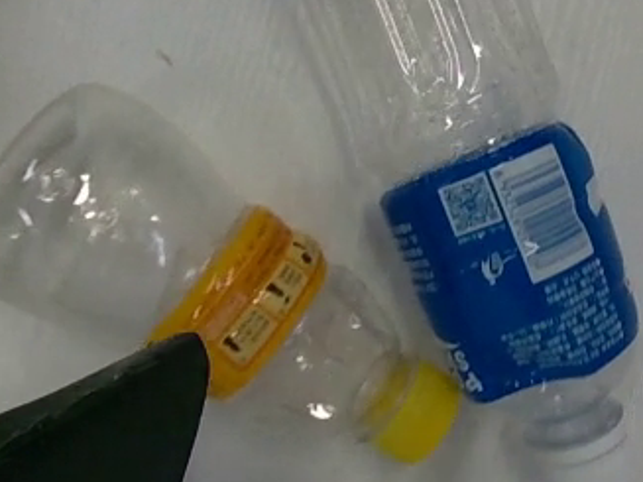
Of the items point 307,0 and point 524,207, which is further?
point 307,0

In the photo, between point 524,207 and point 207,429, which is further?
point 207,429

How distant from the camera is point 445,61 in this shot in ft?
0.865

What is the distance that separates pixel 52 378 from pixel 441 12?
17.9cm

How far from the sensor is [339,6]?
26.3cm

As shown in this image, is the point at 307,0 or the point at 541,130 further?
the point at 307,0

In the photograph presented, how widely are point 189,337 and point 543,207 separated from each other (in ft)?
0.341

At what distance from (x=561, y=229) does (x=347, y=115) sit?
0.091 m

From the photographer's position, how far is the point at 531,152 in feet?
0.672

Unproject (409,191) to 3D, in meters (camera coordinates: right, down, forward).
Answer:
(0.025, -0.014, 0.217)

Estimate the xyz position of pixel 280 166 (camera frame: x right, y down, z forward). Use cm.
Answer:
(-1.3, -2.5, 26.7)

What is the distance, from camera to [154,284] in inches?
10.04

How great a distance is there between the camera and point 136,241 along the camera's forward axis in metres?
0.251

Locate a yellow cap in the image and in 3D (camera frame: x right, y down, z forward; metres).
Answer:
(415, 414), at (0.029, 0.054, 0.237)

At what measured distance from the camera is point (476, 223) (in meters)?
0.207

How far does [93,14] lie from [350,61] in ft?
0.276

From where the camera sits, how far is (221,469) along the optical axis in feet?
0.896

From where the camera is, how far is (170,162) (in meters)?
0.262
